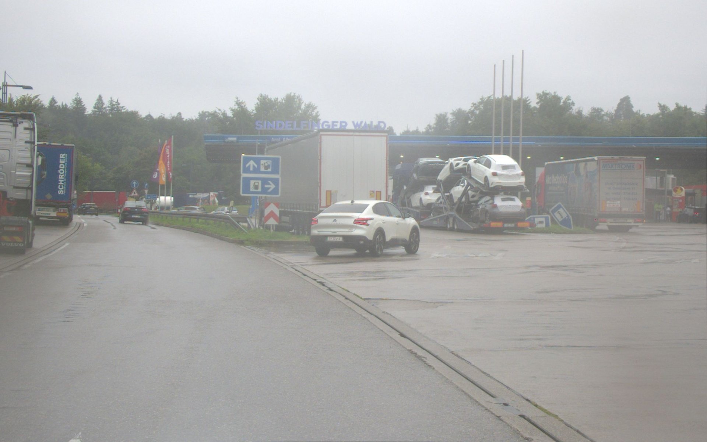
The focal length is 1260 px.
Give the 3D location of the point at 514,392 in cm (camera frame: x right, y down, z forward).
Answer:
(135, 144, 1038)

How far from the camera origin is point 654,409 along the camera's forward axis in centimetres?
943

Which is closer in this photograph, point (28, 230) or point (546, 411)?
point (546, 411)

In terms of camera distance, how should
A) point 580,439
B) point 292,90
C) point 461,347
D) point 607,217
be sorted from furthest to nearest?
point 607,217
point 292,90
point 461,347
point 580,439

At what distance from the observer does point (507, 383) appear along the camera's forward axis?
35.1ft

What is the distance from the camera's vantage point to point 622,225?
66749 mm

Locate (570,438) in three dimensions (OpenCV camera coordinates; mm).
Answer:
(1461, 1472, 8404)

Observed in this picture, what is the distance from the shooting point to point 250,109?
156 feet

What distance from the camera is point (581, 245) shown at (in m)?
63.2

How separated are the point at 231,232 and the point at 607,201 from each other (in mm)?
26158

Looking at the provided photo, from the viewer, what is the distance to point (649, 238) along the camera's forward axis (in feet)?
218

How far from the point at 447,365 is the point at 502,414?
286 cm

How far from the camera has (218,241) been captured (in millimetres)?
47545

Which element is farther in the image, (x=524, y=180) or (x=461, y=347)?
(x=524, y=180)

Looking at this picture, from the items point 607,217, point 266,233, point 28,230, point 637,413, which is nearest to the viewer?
point 637,413

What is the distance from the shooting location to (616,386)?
10.6 m

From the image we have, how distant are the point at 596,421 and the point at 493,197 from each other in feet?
173

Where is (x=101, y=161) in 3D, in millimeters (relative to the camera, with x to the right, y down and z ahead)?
(-12351, -2710, 62296)

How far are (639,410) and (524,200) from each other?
49.1 m

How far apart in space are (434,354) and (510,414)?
3331 millimetres

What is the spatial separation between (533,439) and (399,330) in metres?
6.85

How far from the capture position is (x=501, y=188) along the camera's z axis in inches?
2294

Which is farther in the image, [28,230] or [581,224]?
[581,224]
